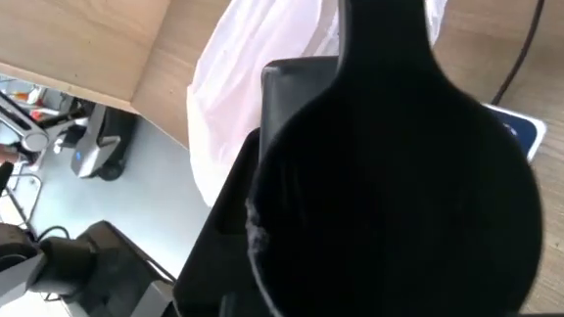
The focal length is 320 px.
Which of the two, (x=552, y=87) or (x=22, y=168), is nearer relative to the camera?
(x=552, y=87)

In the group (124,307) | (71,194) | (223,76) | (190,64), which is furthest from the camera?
(71,194)

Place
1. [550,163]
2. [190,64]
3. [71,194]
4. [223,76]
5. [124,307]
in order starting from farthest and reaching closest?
[71,194] → [190,64] → [124,307] → [223,76] → [550,163]

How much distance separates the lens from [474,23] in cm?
32.5

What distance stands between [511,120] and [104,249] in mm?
581

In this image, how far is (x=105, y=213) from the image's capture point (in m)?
2.043

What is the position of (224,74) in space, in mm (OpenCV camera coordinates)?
(-61, -90, 344)

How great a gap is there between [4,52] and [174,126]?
0.887 ft

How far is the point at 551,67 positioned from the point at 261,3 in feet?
0.929

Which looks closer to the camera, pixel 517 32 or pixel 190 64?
pixel 517 32

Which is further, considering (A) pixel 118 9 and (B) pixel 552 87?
(A) pixel 118 9

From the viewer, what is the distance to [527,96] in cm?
28.9

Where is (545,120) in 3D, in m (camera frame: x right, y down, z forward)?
(0.235, -0.034, 0.278)

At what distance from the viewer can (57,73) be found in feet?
1.847

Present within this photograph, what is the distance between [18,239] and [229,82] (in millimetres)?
368

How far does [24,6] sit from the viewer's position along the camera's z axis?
49.7cm

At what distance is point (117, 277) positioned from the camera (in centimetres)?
50.6

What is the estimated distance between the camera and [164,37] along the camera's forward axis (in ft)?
2.120

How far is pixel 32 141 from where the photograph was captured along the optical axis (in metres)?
1.667

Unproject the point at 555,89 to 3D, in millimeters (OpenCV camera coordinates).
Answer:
(245, -62, 279)

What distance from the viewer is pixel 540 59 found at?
289 millimetres

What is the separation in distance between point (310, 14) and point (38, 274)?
0.518 meters

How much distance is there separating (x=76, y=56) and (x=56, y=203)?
2313mm
